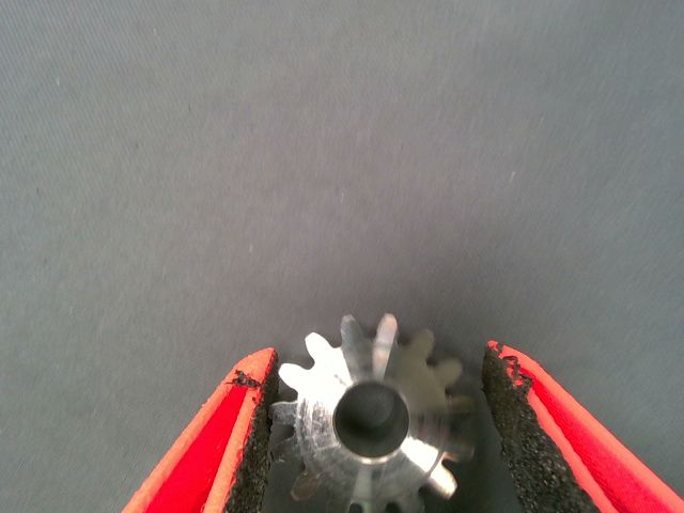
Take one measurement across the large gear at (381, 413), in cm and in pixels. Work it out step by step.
Real size ≈ 3.7 cm
Endpoints: (272, 417), (454, 412)
Size in the image = √((454 − 272)² + (417 − 412)²) = 182 px
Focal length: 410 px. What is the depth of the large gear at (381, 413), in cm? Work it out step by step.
Depth = focal length × real size ÷ size in the image = 410 × 3.7 ÷ 182 = 8.3 cm
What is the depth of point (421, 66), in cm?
12.5
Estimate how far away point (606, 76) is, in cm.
12.6
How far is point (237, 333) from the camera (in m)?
0.112
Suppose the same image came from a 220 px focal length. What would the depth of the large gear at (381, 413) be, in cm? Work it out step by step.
Depth = focal length × real size ÷ size in the image = 220 × 3.7 ÷ 182 = 4.5 cm
